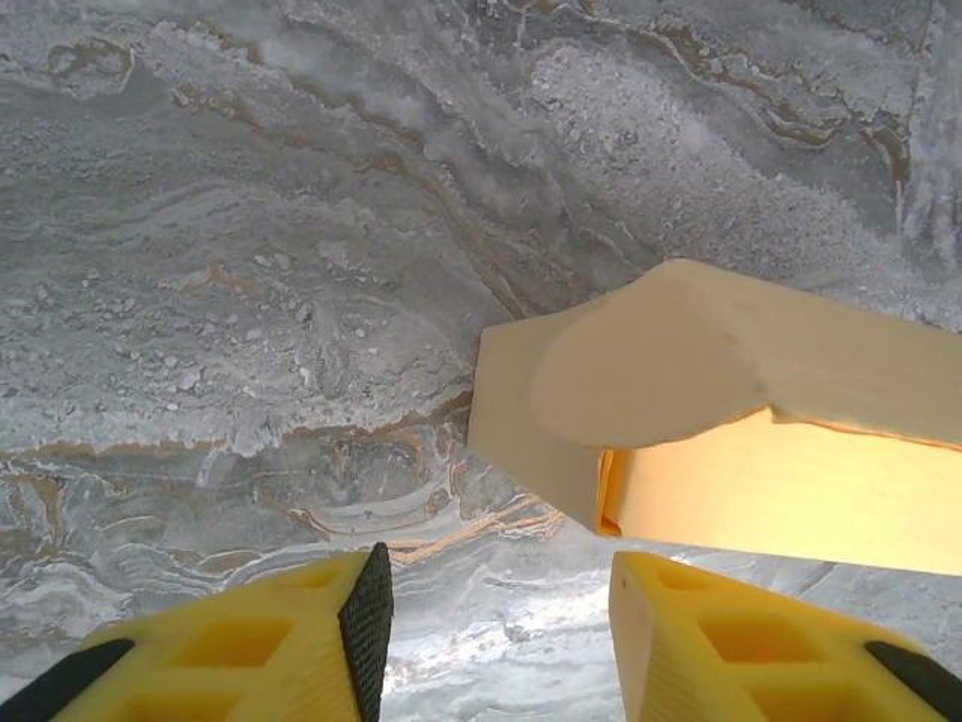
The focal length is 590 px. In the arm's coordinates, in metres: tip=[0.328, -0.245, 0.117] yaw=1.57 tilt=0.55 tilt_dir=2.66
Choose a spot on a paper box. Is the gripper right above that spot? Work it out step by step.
Paper box: pixel (722, 375)
Going straight down, the gripper lands at: (412, 480)
Offset right in the image ≈ 0.027 m
Offset up in the image ≈ 0.032 m
Image right, in the arm's axes = (cos(yaw), sin(yaw)) = (cos(1.57), sin(1.57)) = (0.001, 1.000)
Image up, in the arm's axes = (-sin(yaw), cos(yaw)) = (-1.000, 0.001)
Move = offset right × image right + offset up × image up = 0.027 × (0.001, 1.000) + 0.032 × (-1.000, 0.001) = (-0.032, 0.027) m
Target = tip + move = (0.328, -0.245) + (-0.032, 0.027) = (0.296, -0.218) m
Length of the move = √((-0.032)² + 0.027²) = 0.042 m
Lined up (within 0.02 m)? 0.042 ≥ 0.02, so no
